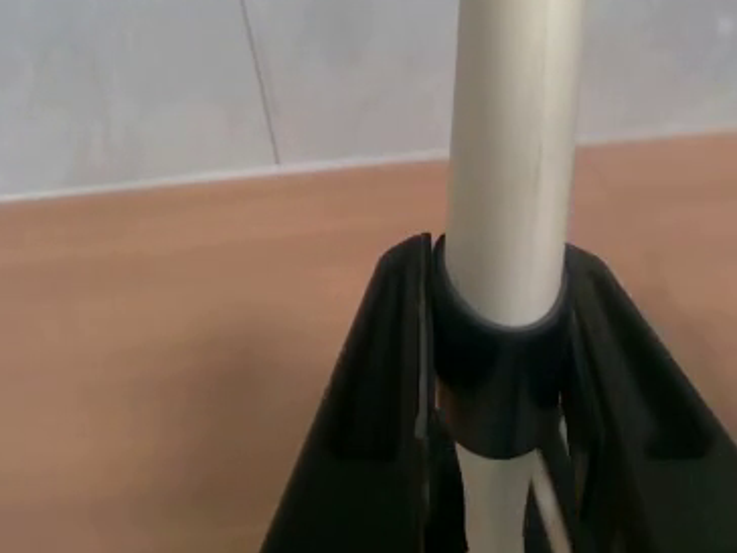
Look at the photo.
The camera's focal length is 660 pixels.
Query: Range to the point at column 727, row 252 (centimeters)?
Result: 56.5 cm
Query: Using depth, how far is the point at column 110, row 193 from the point at column 122, row 485 (centimeters)?
Result: 31.1 cm
Query: From this vantage point, how far off is the point at column 225, row 104 (centimeters)?
Result: 64.0 cm
Query: Length of the straight line joining the point at column 282, row 69 and the point at column 225, row 104 (centimeters)?
Result: 6.5 cm
